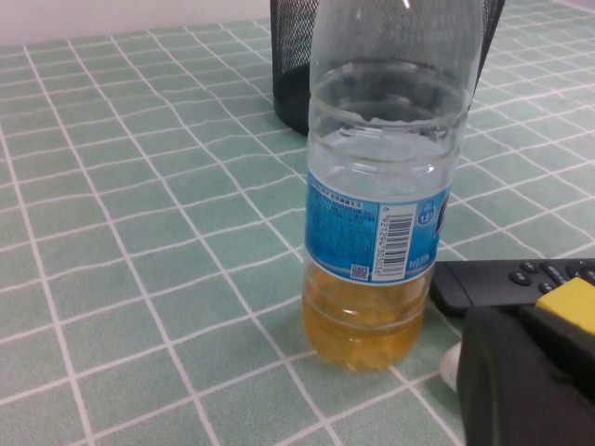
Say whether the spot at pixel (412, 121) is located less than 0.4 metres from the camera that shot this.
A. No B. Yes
B. Yes
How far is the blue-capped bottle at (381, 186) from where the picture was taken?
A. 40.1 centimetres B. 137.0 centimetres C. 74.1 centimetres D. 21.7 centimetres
D. 21.7 centimetres
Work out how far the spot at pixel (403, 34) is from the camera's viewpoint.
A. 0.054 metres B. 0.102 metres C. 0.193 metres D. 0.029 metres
C. 0.193 metres
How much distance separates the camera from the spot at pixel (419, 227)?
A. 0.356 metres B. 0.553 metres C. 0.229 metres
C. 0.229 metres
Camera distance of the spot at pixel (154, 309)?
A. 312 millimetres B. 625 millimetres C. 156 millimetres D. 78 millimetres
A. 312 millimetres
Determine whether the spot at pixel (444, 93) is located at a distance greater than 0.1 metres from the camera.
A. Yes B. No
A. Yes
